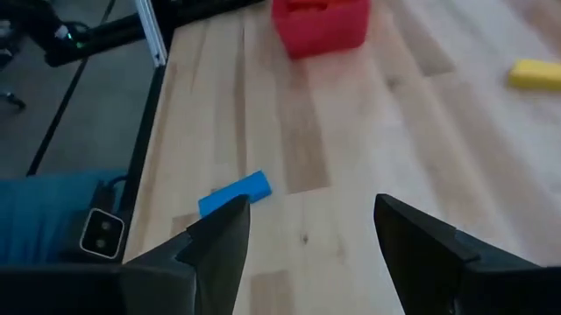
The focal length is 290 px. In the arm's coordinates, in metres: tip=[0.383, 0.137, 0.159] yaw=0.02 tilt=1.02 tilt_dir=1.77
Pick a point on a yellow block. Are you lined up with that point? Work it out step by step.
Yellow block: pixel (535, 73)
Going straight down, the gripper lands at: (350, 292)
Offset right in the image ≈ 0.208 m
Offset up in the image ≈ 0.187 m
Image right, in the arm's axes = (cos(yaw), sin(yaw)) = (cos(0.02), sin(0.02)) = (1.000, 0.020)
Image up, in the arm's axes = (-sin(yaw), cos(yaw)) = (-0.020, 1.000)
Move = offset right × image right + offset up × image up = 0.208 × (1.000, 0.020) + 0.187 × (-0.020, 1.000) = (0.204, 0.191) m
Goal = tip + move = (0.383, 0.137) + (0.204, 0.191) = (0.587, 0.328) m
Distance to move = √(0.204² + 0.191²) = 0.279 m
Lined up (within 0.02 m)? 0.279 ≥ 0.02, so no
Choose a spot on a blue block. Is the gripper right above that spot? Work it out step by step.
Blue block: pixel (252, 186)
Going straight down, the gripper lands at: (350, 292)
Offset right in the image ≈ -0.085 m
Offset up in the image ≈ 0.101 m
Image right, in the arm's axes = (cos(yaw), sin(yaw)) = (cos(0.02), sin(0.02)) = (1.000, 0.020)
Image up, in the arm's axes = (-sin(yaw), cos(yaw)) = (-0.020, 1.000)
Move = offset right × image right + offset up × image up = -0.085 × (1.000, 0.020) + 0.101 × (-0.020, 1.000) = (-0.087, 0.099) m
Goal = tip + move = (0.383, 0.137) + (-0.087, 0.099) = (0.296, 0.236) m
Distance to move = √((-0.087)² + 0.099²) = 0.132 m
Lined up (within 0.02 m)? 0.132 ≥ 0.02, so no
